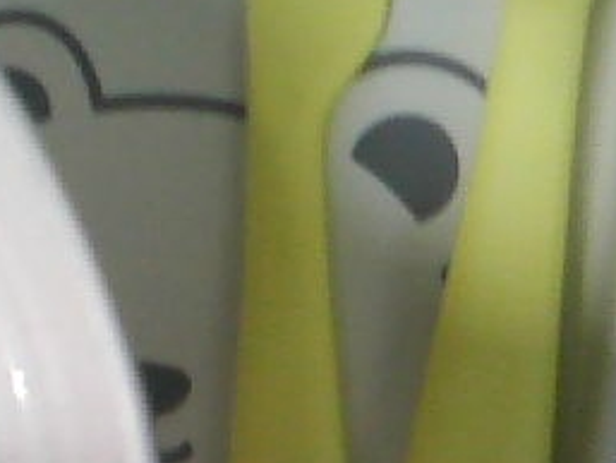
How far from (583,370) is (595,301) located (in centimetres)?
1.0

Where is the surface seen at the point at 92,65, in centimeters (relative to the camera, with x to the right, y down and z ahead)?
(-3.7, -2.9, 20.1)

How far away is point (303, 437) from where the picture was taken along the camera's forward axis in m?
0.185

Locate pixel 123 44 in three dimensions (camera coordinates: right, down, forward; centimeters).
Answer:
(-3.1, -3.2, 20.1)

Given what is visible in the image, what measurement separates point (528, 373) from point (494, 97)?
4.1 centimetres

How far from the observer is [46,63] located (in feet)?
0.665

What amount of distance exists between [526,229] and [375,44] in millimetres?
38

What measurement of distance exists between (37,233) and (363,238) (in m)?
0.075

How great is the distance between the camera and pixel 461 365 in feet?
0.592

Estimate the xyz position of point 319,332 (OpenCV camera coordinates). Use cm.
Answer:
(0.2, 1.6, 18.6)

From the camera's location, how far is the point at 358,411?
186 millimetres

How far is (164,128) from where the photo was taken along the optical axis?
198mm

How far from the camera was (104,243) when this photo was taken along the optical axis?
198 millimetres

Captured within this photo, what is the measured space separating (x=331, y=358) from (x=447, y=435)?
0.069 feet

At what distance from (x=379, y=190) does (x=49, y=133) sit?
5.8 centimetres

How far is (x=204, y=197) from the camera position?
0.642ft

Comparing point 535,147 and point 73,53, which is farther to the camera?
point 73,53

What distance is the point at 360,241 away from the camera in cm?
18.9

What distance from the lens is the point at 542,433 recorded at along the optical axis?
6.96 inches
